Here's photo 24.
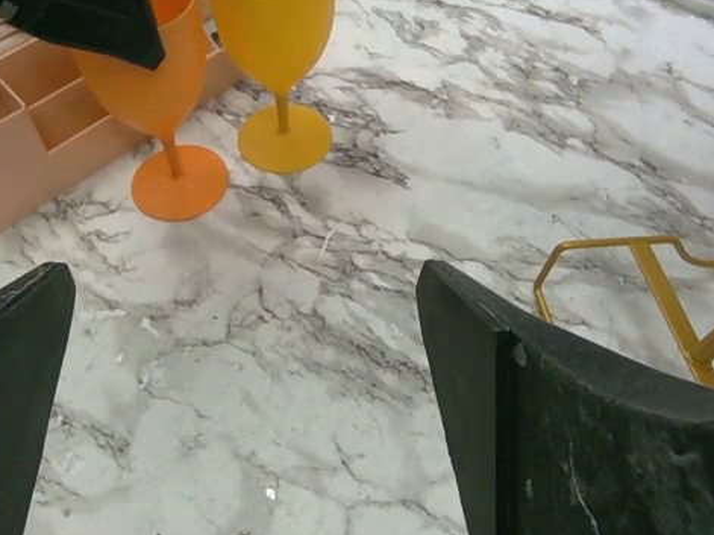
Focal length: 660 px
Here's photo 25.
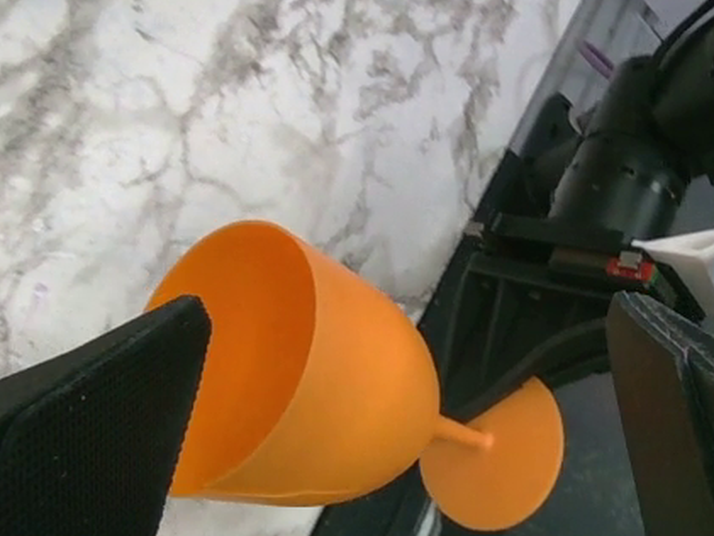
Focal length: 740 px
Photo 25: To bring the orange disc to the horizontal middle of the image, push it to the left.
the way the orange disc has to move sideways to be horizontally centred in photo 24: right.
